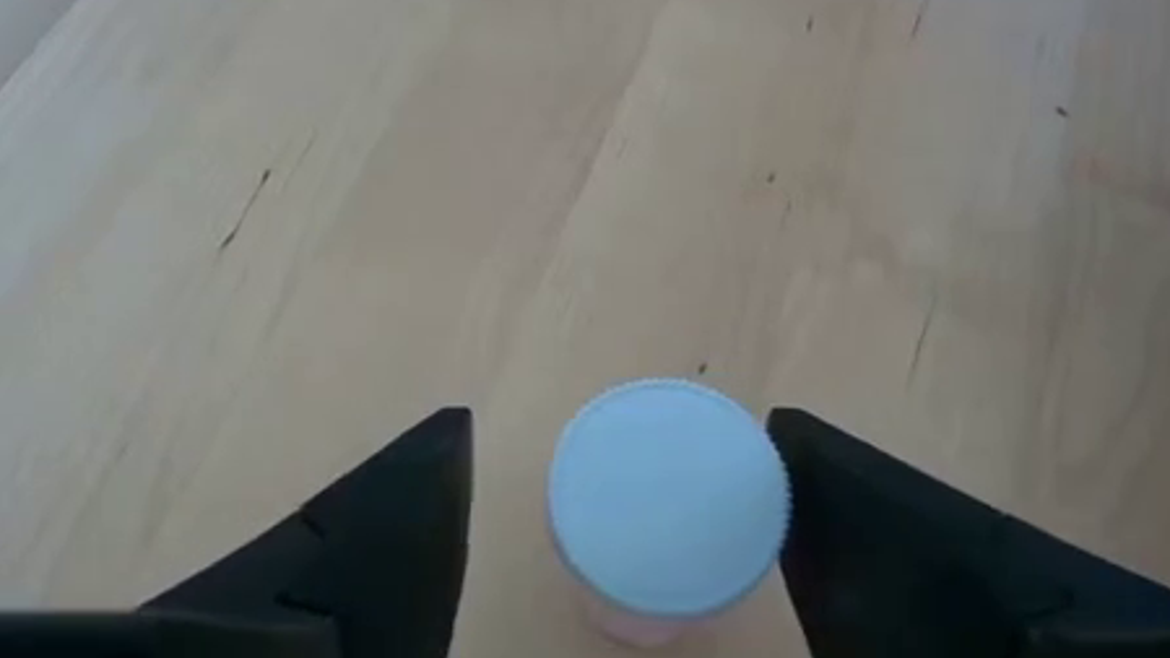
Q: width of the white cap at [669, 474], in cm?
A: 2.7 cm
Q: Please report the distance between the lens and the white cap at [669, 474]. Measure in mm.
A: 95 mm
